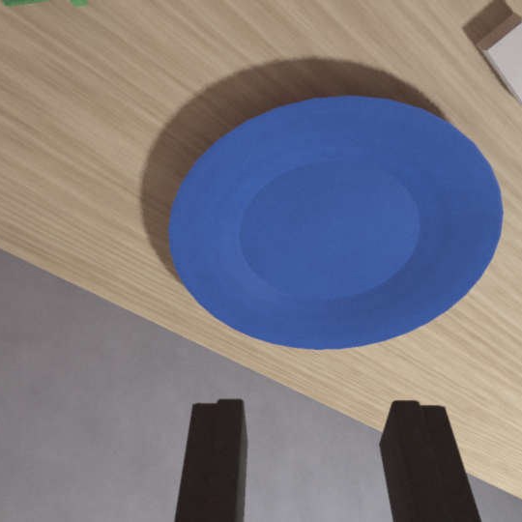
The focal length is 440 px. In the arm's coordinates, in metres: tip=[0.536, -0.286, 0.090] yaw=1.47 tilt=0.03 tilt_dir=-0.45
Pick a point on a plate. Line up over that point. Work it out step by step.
Plate: at (335, 222)
Going straight down, the gripper lands at: (298, 125)
Gap right in the image ~ 0.029 m
Gap up in the image ~ -0.080 m
Image right, in the arm's axes = (cos(yaw), sin(yaw)) = (cos(1.47), sin(1.47)) = (0.101, 0.995)
Image up, in the arm's axes = (-sin(yaw), cos(yaw)) = (-0.995, 0.101)
Move = gap right * image right + gap up * image up = 0.029 * (0.101, 0.995) + (-0.080) * (-0.995, 0.101) = (0.083, 0.021) m
New position = tip + move = (0.536, -0.286) + (0.083, 0.021) = (0.619, -0.265) m
Distance to move = sqrt(0.083**2 + 0.021**2) = 0.086 m
Lined up before the move (within 0.02 m)? 0.086 >= 0.02, so no
